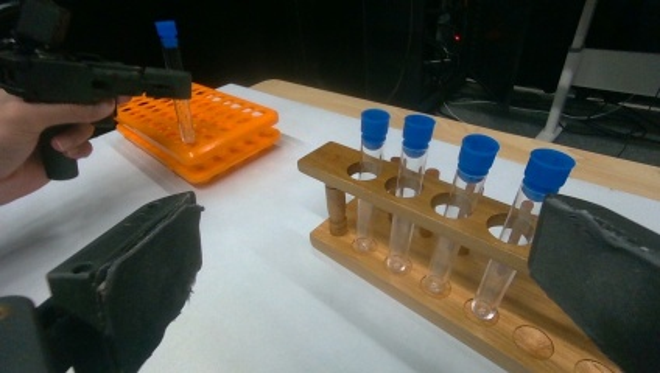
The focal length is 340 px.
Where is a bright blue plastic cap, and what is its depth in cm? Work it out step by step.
Position in the image: (417, 123)
Edges: (414, 156), (421, 115)
Span in pixels = √((421 − 414)² + (156 − 115)²) = 42 px
True span ≈ 2.3 cm
Distance = focal length × true span ÷ span in pixels = 340 × 2.3 ÷ 42 = 18.6 cm
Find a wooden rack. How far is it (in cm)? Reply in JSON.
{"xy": [533, 341], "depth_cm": 18.8}
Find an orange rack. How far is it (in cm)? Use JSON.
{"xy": [234, 122], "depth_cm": 39.2}
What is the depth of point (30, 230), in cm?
33.8
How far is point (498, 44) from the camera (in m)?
1.58
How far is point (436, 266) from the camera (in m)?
0.21
